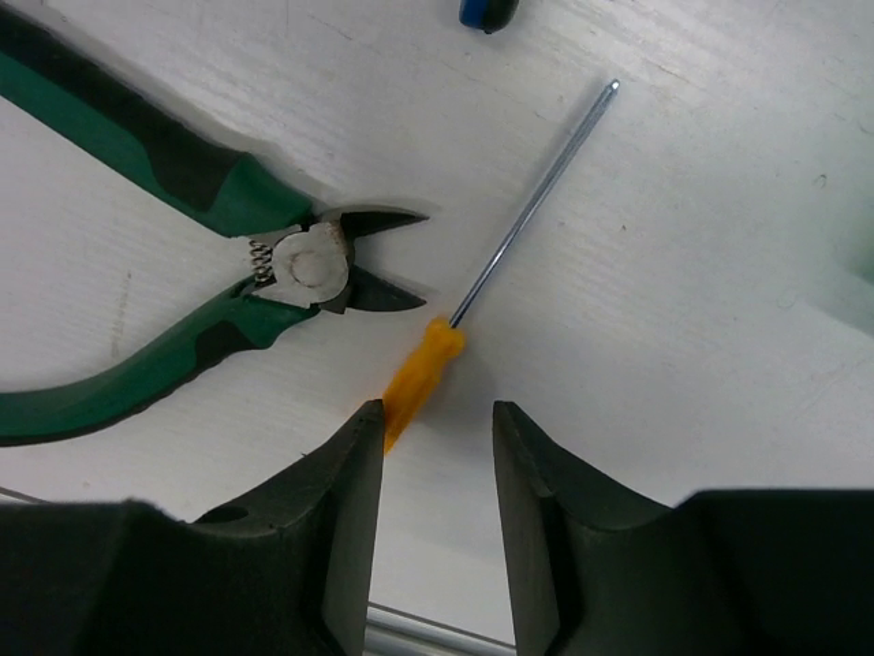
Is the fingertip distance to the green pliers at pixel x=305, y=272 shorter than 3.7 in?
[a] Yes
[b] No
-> a
